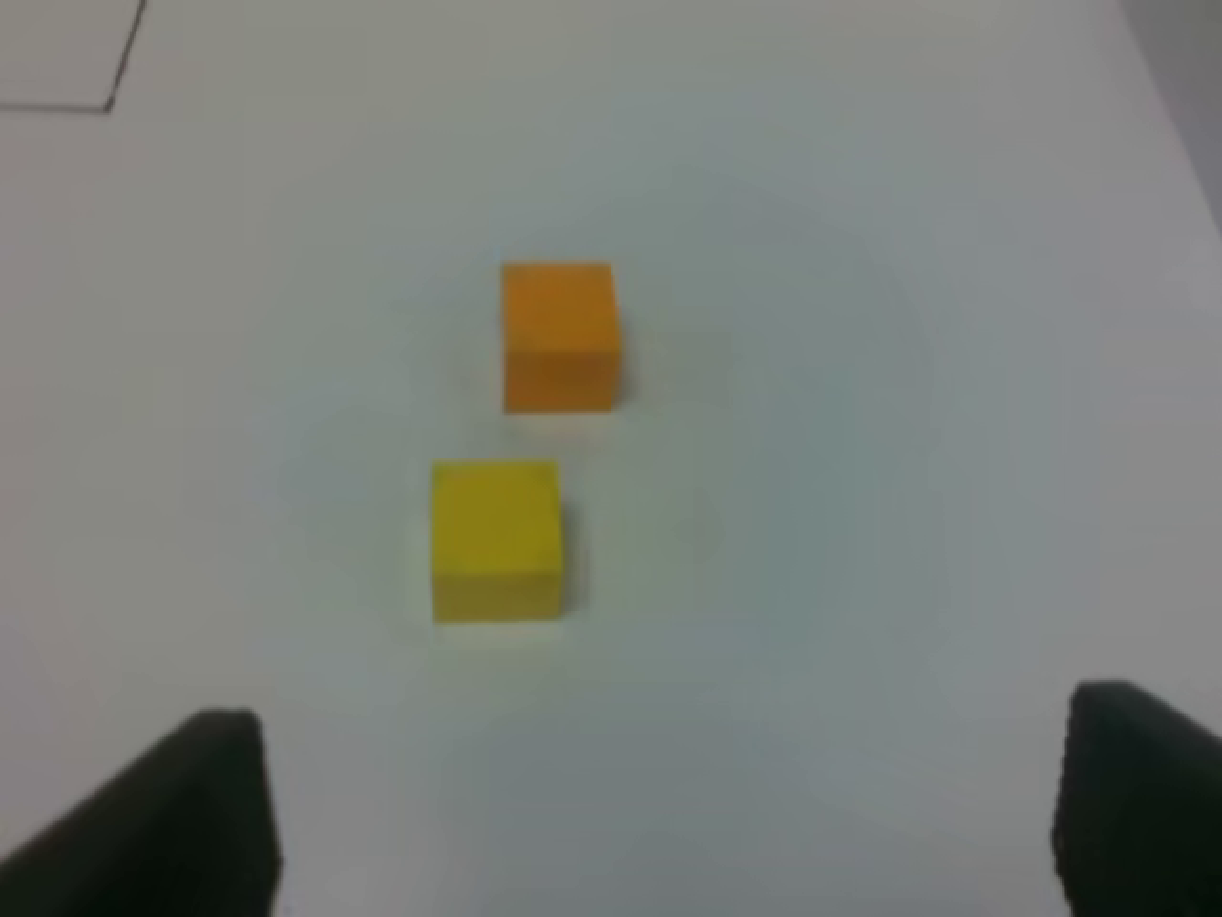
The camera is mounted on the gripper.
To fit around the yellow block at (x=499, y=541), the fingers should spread 41mm.
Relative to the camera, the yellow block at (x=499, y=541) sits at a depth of 356mm.
